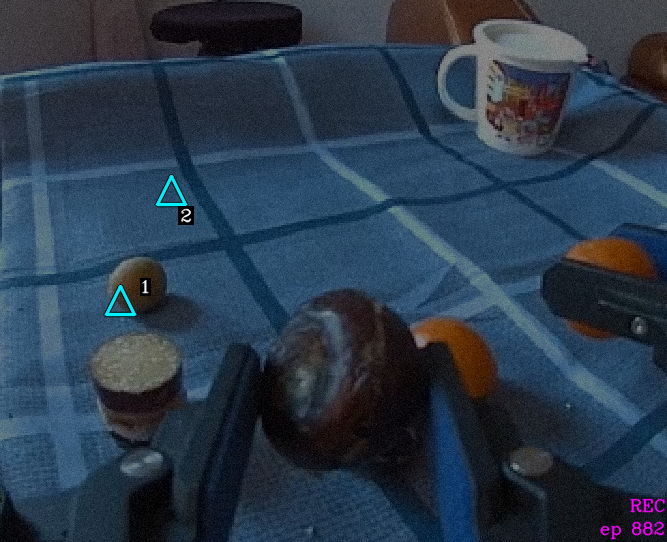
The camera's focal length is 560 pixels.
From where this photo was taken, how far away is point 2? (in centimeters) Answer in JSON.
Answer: {"estimate_cm": 35}
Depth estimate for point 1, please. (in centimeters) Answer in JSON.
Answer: {"estimate_cm": 24}
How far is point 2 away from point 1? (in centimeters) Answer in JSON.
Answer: {"estimate_cm": 13}
